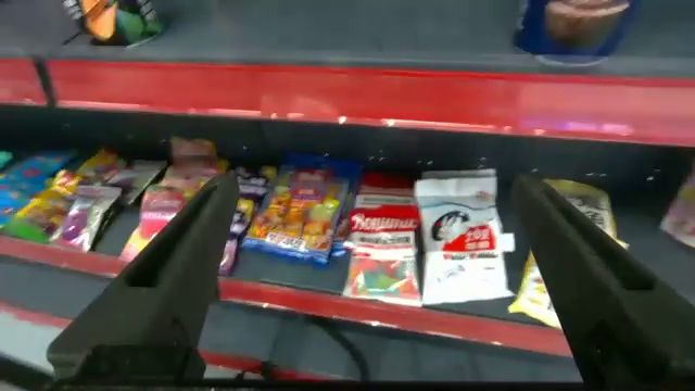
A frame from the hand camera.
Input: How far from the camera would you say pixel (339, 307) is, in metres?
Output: Approx. 0.590 metres.
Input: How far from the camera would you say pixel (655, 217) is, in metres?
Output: Approx. 0.624 metres.
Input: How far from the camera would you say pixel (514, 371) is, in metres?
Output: Approx. 0.842 metres.
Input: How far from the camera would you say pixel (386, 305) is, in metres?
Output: Approx. 0.571 metres.
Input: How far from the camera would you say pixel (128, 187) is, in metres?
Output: Approx. 0.791 metres.
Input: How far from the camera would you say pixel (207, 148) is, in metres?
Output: Approx. 0.823 metres.
